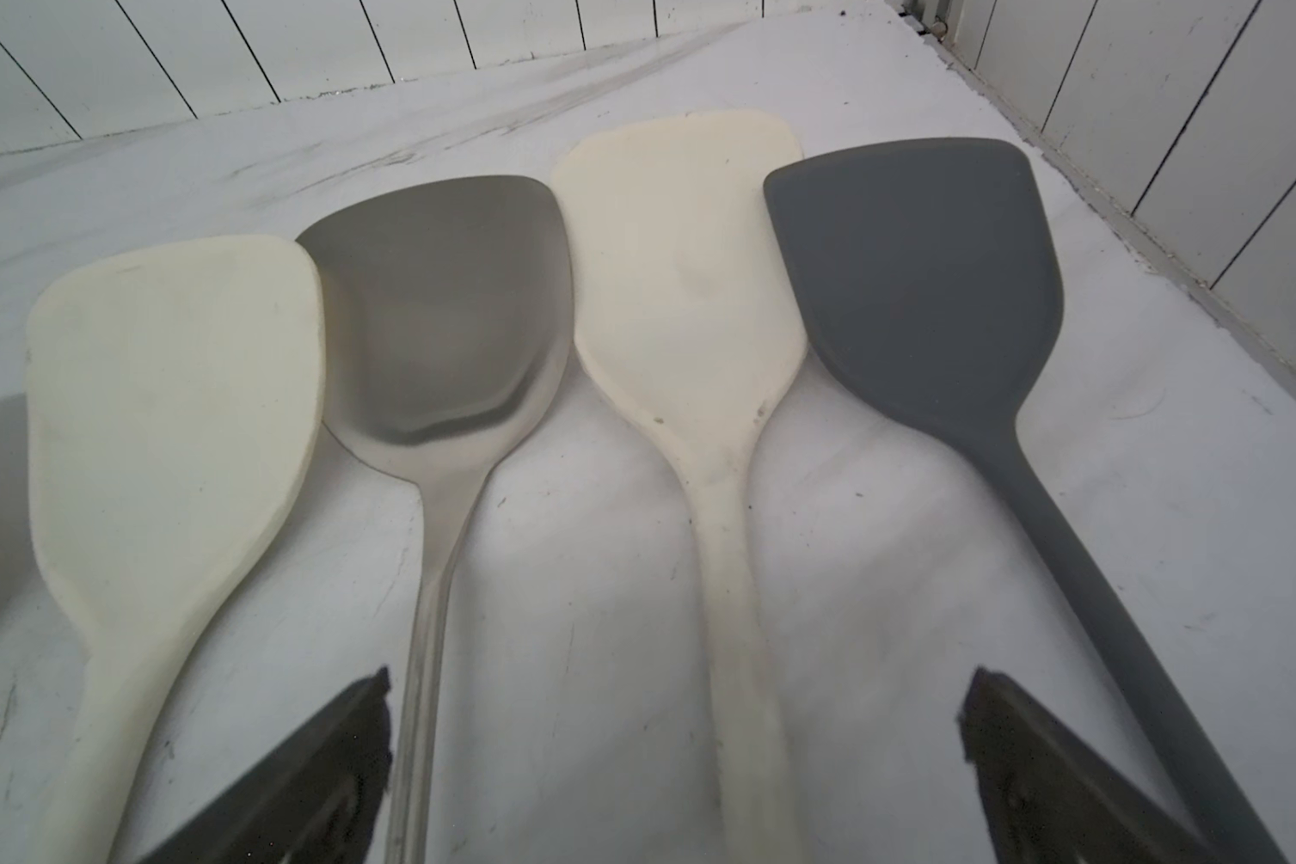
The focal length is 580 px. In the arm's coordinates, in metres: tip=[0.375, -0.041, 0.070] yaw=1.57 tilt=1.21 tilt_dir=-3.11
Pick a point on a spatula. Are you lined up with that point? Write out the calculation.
Spatula: pixel (178, 335)
Spot straight below the gripper: (689, 773)
Gap right in the picture: about -0.156 m
Gap up in the picture: about 0.101 m
Picture right, in the arm's axes = (cos(yaw), sin(yaw)) = (cos(1.57), sin(1.57)) = (0.001, 1.000)
Picture up, in the arm's axes = (-sin(yaw), cos(yaw)) = (-1.000, 0.001)
Move = gap right * picture right + gap up * picture up = -0.156 * (0.001, 1.000) + 0.101 * (-1.000, 0.001) = (-0.101, -0.156) m
Target = tip + move = (0.375, -0.041) + (-0.101, -0.156) = (0.274, -0.197) m
Distance to move = sqrt((-0.101)^2 + (-0.156)^2) = 0.186 m
Lined up (within 0.02 m)? 0.186 >= 0.02, so no
